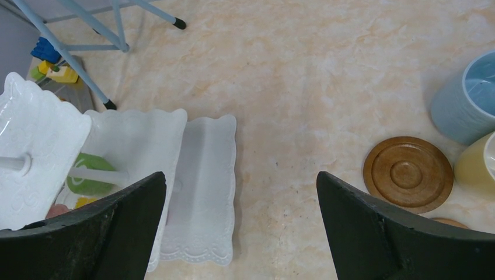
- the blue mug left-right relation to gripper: right
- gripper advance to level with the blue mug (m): 0.15
